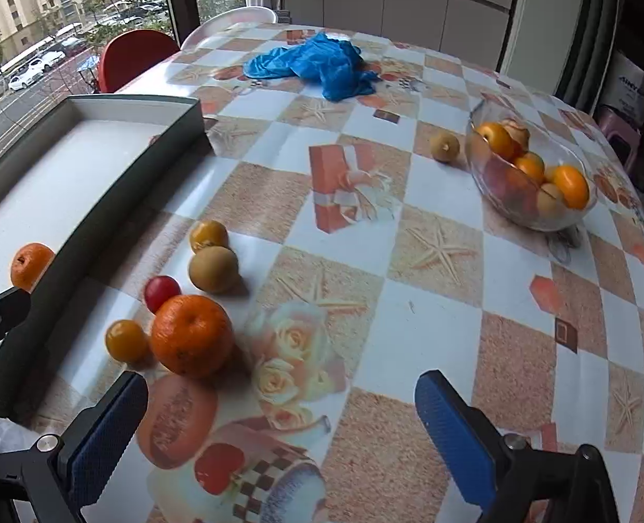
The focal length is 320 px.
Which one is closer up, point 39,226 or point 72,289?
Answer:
Point 72,289.
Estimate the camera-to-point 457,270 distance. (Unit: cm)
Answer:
18.7 centimetres.
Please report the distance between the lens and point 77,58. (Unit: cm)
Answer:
222.4 centimetres.
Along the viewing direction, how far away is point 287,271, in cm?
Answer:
17.9 centimetres.
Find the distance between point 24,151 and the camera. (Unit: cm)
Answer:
21.9 centimetres.
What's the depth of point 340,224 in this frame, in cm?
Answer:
20.1 centimetres.
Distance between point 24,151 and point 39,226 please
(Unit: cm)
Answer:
13.6 centimetres.
